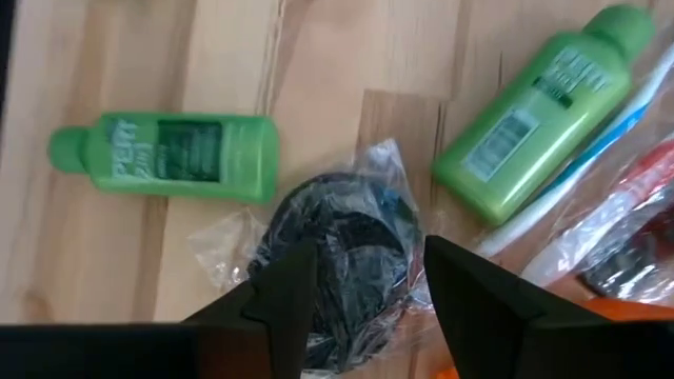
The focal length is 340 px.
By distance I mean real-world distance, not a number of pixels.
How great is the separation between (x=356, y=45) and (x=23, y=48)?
0.556 feet

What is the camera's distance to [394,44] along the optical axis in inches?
6.28

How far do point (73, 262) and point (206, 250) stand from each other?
7.4cm

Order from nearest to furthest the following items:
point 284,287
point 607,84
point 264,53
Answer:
1. point 284,287
2. point 607,84
3. point 264,53

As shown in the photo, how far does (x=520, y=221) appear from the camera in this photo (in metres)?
0.141

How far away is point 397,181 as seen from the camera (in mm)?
156

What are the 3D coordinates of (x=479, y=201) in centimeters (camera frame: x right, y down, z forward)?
(5.2, 0.4, 13.2)

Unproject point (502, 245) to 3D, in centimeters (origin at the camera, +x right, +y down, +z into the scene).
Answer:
(6.7, 2.3, 14.5)

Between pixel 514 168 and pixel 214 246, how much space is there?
0.136 meters

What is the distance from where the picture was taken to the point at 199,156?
14.2 centimetres

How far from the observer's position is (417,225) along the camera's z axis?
0.498 feet

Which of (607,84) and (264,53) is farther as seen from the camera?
(264,53)

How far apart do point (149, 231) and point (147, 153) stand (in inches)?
1.82

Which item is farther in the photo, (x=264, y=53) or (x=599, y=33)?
(x=264, y=53)

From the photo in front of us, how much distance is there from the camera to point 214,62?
166mm

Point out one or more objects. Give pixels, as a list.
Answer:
- clear bag [342,248]

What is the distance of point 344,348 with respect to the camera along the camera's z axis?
0.139 meters

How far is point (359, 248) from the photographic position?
0.137m
